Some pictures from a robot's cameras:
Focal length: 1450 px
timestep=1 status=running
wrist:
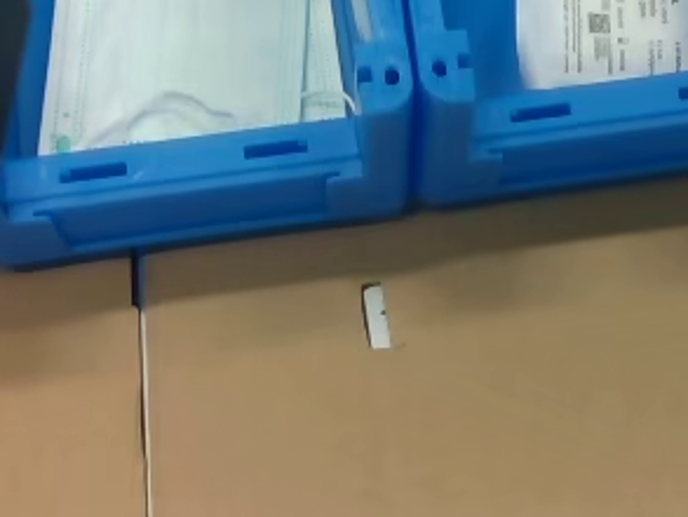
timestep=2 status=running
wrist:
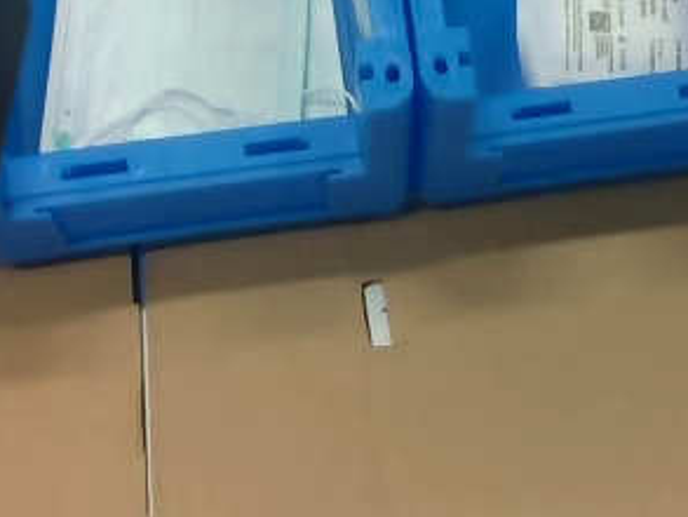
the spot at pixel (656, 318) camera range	52 centimetres
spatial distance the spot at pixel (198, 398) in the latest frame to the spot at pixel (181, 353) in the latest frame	2 centimetres
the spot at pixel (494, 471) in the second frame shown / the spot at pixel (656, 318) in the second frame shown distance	8 centimetres
